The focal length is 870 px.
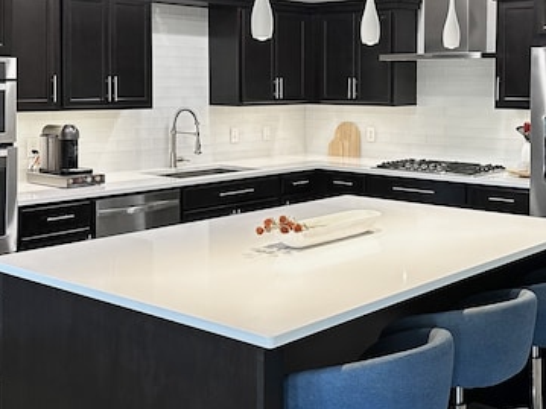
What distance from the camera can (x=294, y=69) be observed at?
22.7ft

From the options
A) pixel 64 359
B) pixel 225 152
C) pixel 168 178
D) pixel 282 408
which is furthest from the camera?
pixel 225 152

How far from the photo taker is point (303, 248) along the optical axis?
3296 mm

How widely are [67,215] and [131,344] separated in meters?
2.55

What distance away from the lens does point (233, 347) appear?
90.5 inches

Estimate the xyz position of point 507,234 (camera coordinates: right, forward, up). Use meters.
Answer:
(0.95, 3.55, -0.12)

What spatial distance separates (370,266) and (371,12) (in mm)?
1329

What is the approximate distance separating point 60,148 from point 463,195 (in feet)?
8.53

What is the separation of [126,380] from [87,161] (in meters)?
3.48

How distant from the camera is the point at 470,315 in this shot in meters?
2.77

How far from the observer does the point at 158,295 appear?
8.23 feet

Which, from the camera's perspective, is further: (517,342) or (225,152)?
(225,152)

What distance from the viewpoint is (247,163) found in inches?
266

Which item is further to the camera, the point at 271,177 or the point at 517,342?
the point at 271,177

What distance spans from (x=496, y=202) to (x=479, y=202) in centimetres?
12

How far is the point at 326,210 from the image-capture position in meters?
4.18

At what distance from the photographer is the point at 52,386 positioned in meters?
2.88

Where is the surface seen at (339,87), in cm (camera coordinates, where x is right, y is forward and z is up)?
(52, 689, 92)

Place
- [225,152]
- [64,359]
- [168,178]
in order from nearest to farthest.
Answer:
[64,359]
[168,178]
[225,152]

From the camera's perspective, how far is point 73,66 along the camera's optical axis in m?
5.39

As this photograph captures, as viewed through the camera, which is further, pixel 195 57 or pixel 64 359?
pixel 195 57

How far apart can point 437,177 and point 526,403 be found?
218 cm

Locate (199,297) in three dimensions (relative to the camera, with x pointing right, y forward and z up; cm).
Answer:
(-21, 251, -27)
